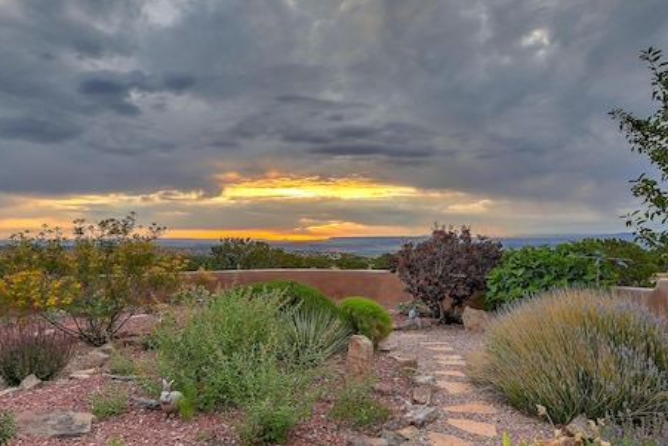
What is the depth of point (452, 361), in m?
5.19
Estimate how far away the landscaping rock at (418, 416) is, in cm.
340.0
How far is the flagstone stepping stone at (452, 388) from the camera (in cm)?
422.5
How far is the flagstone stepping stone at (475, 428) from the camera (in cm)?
329.3
